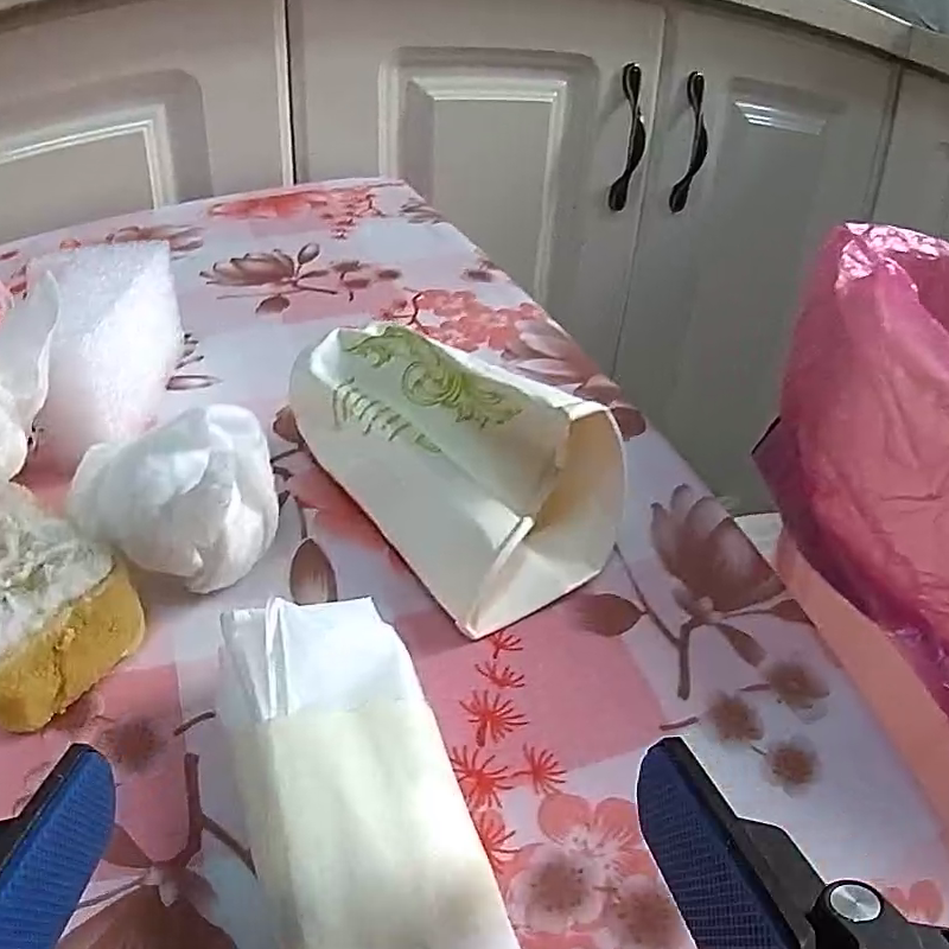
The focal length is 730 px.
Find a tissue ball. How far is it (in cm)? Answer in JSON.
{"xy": [184, 502], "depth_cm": 16.5}
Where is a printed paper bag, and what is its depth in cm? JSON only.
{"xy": [458, 465], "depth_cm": 19.5}
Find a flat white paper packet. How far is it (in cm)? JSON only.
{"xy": [362, 821], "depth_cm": 12.9}
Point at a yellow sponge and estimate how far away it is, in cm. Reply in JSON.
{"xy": [42, 619], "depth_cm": 15.6}
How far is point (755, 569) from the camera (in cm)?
20.2
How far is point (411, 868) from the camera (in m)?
0.12
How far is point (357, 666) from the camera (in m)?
0.15
